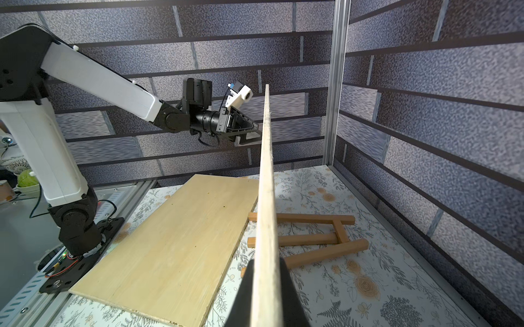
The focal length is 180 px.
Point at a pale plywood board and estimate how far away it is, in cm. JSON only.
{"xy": [159, 277], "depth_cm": 38.2}
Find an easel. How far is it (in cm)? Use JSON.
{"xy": [346, 247], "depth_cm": 39.8}
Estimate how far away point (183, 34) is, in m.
0.560
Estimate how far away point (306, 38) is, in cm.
61.8
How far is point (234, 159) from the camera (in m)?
0.761
